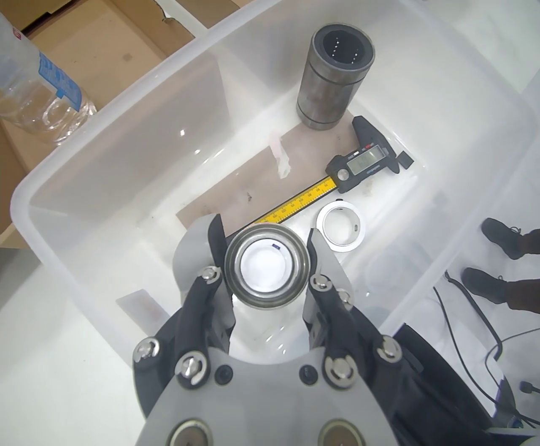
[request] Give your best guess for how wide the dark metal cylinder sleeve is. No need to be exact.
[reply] 0.05 m
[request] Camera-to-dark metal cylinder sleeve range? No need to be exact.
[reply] 0.15 m
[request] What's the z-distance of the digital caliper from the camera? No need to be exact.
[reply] 0.19 m
